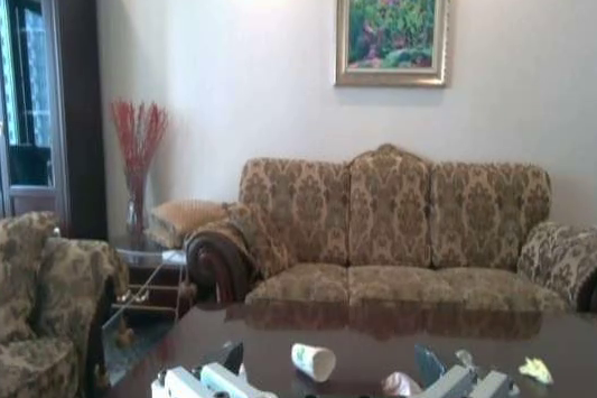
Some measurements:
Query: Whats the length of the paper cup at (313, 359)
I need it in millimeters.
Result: 123 millimeters
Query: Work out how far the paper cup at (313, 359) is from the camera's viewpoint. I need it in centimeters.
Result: 90.8 centimeters
